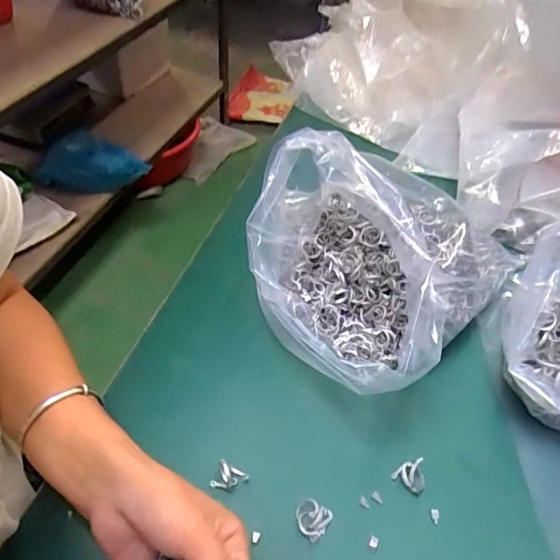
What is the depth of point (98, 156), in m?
1.38
